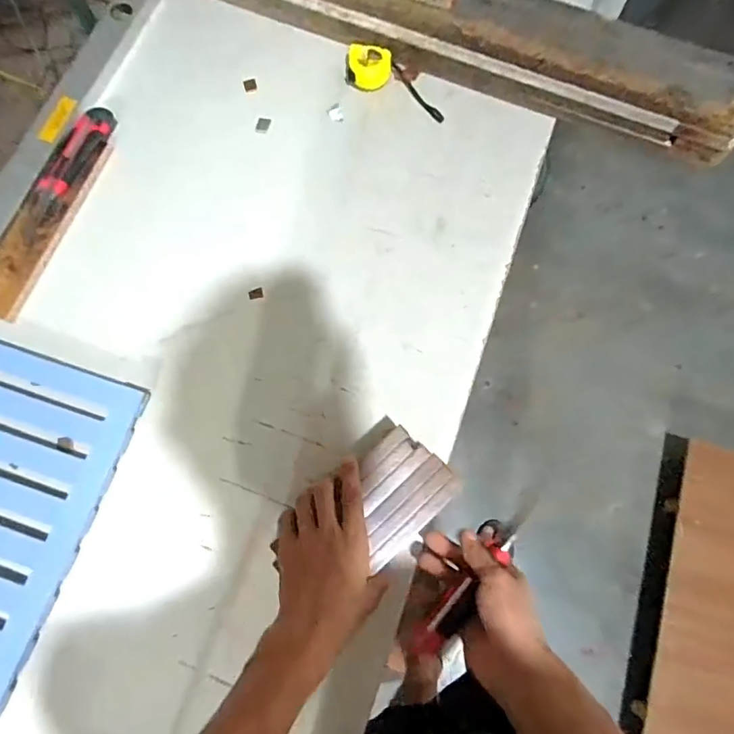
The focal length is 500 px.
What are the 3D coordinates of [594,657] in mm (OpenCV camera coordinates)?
(590, 755, 1295)

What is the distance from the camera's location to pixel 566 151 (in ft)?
4.895

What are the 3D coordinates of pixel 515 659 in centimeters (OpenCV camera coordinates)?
(11.7, 23.1, 39.4)

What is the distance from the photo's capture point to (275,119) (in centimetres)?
72.9

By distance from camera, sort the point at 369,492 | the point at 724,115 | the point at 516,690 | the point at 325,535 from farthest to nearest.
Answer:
the point at 724,115 > the point at 369,492 > the point at 325,535 > the point at 516,690

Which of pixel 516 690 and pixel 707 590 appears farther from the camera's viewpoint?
pixel 707 590

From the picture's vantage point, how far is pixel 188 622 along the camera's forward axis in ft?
1.811

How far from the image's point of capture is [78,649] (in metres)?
0.540

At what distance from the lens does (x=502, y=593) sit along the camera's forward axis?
43.0 cm

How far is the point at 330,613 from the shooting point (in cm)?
42.4

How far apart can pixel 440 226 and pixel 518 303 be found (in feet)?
2.961

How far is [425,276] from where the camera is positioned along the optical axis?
65.3 cm

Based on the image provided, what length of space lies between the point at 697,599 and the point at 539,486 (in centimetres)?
59.9

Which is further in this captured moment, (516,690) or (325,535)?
(325,535)

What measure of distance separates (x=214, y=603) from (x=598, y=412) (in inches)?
50.02

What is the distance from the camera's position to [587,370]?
147.9cm

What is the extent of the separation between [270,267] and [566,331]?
1.078 metres

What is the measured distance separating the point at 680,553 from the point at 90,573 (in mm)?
1593

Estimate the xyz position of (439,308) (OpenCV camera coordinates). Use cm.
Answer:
(9.4, -7.5, 64.2)

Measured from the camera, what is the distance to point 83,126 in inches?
27.52

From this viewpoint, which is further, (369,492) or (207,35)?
(207,35)

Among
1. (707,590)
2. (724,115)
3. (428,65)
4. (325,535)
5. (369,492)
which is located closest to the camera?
(325,535)

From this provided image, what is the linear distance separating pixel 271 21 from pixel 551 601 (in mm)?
1478
